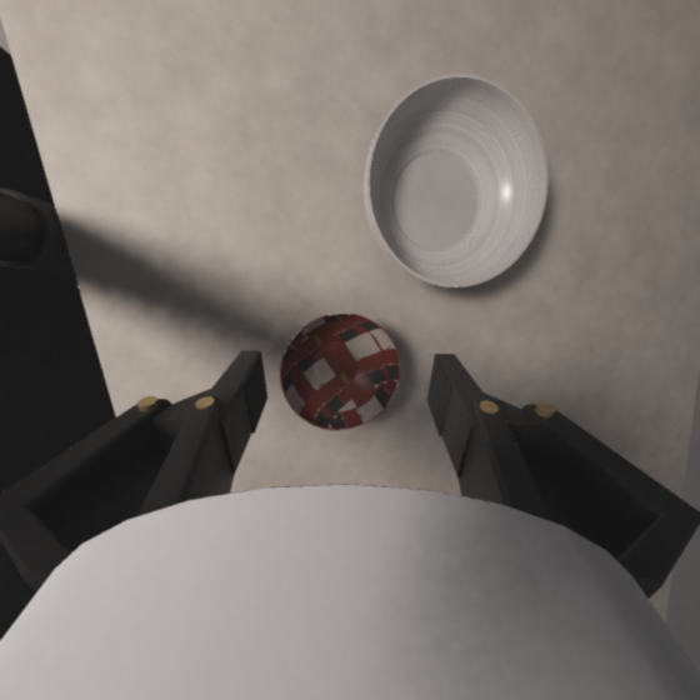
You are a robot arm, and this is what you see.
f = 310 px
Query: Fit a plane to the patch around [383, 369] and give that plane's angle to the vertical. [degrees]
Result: 42
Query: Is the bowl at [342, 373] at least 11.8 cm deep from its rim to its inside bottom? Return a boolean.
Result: false
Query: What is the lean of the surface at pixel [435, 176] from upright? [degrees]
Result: 90
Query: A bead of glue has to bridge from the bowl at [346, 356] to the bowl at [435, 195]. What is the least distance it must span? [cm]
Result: 7.8
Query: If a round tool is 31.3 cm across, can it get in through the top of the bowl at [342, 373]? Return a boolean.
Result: false
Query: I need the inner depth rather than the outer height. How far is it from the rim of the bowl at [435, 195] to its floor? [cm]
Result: 7.0
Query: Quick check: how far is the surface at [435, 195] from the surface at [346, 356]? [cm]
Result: 27.6
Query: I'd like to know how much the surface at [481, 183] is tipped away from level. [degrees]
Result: 25
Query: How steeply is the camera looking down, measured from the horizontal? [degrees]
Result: 75
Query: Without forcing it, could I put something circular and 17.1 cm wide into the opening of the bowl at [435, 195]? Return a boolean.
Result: true
